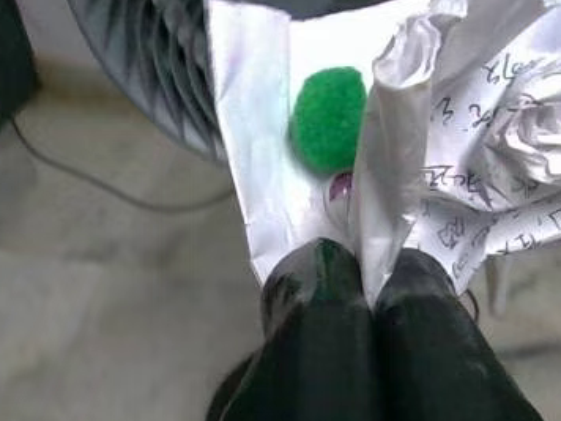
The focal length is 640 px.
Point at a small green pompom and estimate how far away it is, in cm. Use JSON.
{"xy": [326, 109], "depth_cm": 11.7}
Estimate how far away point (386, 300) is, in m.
0.081
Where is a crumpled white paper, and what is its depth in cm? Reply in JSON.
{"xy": [509, 106], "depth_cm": 10.5}
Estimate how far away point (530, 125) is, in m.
0.104
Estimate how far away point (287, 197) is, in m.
0.119
